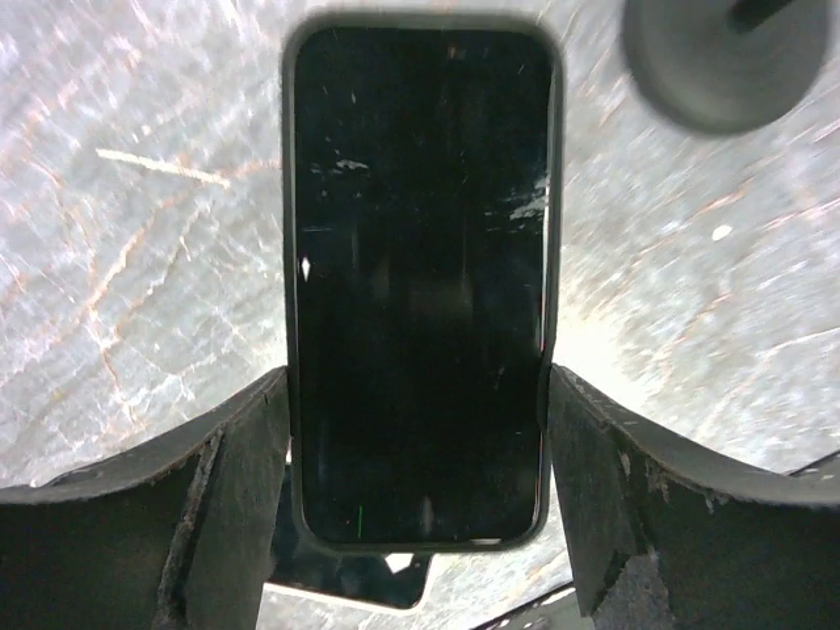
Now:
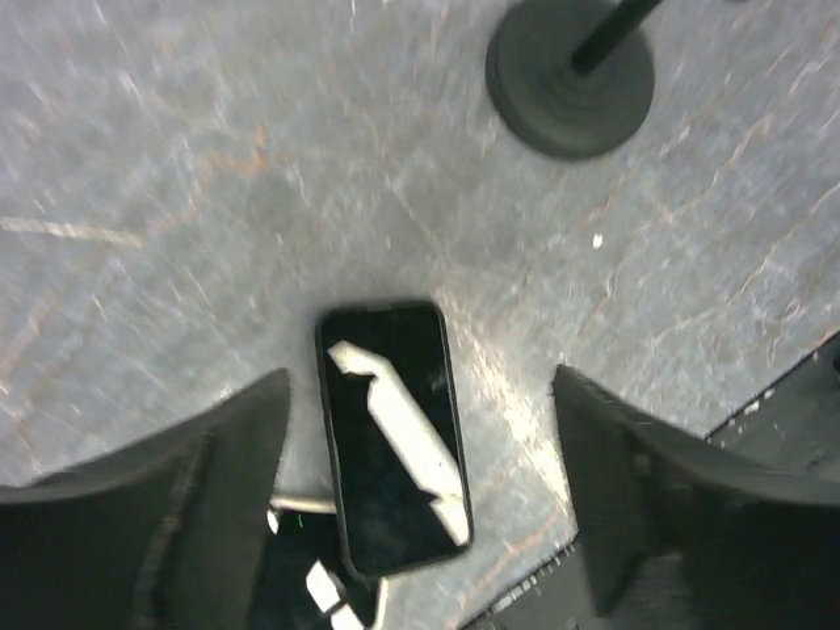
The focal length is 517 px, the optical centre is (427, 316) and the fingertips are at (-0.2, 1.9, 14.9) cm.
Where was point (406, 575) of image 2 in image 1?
[458, 555]
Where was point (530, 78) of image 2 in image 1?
[676, 35]
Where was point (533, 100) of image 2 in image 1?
[675, 60]
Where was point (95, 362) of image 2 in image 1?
[176, 302]
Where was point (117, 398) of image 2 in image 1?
[194, 340]
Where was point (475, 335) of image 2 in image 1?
[565, 322]
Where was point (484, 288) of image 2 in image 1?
[583, 271]
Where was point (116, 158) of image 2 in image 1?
[211, 91]
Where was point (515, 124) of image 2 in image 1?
[647, 87]
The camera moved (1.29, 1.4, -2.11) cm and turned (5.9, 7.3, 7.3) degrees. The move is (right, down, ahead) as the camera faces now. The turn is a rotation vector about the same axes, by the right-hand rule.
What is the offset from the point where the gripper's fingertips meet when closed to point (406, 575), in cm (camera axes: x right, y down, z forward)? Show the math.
In image 1: (458, 555)
Lens distortion: small
Without the rotation = (458, 555) rotated by (-5.9, -7.3, -7.3) degrees = (427, 620)
Parallax in y = 620 - 575 = 45 px
Pixels from centre = 620 - 316 = 304 px
Depth = (focal length * move down - pixels from centre * move ahead) / parallax = (517 * 1.4 - 304 * (-2.11)) / 45 = (723.8 - (-641.44)) / 45 = 1365.24 / 45 = 30.3 cm
Right of the camera ≈ -1.3 cm
Down from the camera ≈ 15.4 cm
From the fingertips = (right, down, depth) - fingertips = (-1.3, 15.4, 30.3) - (-0.2, 1.9, 14.9) = (-1.1, 13.5, 15.4) cm
Is that point where the fingertips would close? no
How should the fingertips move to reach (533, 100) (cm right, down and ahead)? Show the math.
In image 1: (675, 60)
Lens distortion: small, but the shift is too small to rely on once the turn is undone
Depth ≈ 31.4 cm
Right of the camera ≈ 6.5 cm
Down from the camera ≈ -13.3 cm
From the fingertips = (right, down, depth) - fingertips = (6.5, -13.3, 31.4) - (-0.2, 1.9, 14.9) = (6.7, -15.2, 16.5) cm
Is that point where the fingertips would close? no
